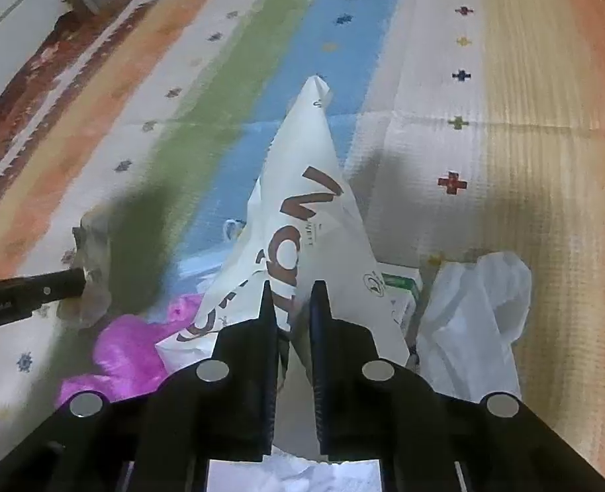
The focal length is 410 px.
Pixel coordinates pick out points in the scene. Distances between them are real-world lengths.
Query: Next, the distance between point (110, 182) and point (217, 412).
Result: 39.8 cm.
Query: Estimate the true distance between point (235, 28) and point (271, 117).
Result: 22.7 cm.
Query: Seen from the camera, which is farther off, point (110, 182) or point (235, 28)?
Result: Point (235, 28).
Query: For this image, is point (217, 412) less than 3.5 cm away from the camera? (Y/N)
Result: N.
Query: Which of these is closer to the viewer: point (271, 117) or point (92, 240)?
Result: Point (92, 240).
